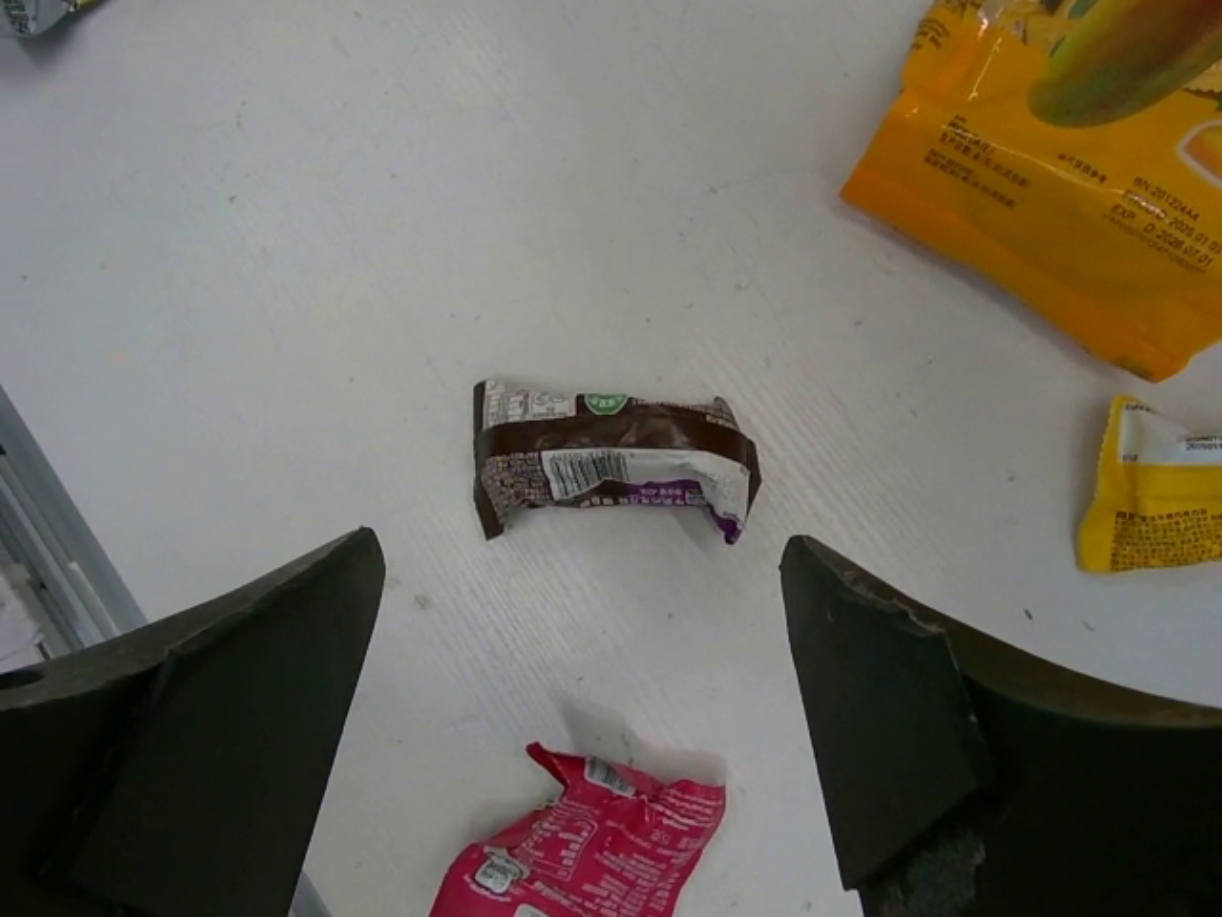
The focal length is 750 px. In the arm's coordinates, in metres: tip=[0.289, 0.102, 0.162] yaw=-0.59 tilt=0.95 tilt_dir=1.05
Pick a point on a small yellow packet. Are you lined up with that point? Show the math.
Small yellow packet: pixel (1156, 507)
Where the gripper would land, going straight down: (628, 534)
Offset right in the image ≈ 0.186 m
Offset up in the image ≈ 0.013 m
Image right, in the arm's axes = (cos(yaw), sin(yaw)) = (cos(-0.59), sin(-0.59)) = (0.831, -0.556)
Image up, in the arm's axes = (-sin(yaw), cos(yaw)) = (0.556, 0.831)
Move = offset right * image right + offset up * image up = 0.186 * (0.831, -0.556) + 0.013 * (0.556, 0.831) = (0.162, -0.093) m
Goal = tip + move = (0.289, 0.102) + (0.162, -0.093) = (0.451, 0.009) m
Length of the move = sqrt(0.162^2 + (-0.093)^2) = 0.187 m
Lined up (within 0.02 m)? 0.187 >= 0.02, so no
